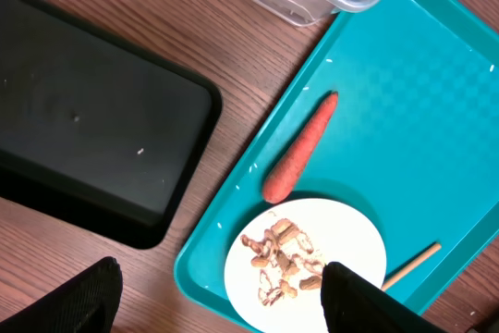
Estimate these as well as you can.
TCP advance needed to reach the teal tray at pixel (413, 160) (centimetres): 23
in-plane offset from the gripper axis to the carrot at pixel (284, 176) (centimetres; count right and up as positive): (+6, -7)
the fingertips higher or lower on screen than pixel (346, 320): higher
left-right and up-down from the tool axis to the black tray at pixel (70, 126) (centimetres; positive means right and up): (-16, -3)
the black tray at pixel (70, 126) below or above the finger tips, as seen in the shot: above
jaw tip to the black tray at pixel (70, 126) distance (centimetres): 28
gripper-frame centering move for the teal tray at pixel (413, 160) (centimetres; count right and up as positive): (+21, -7)
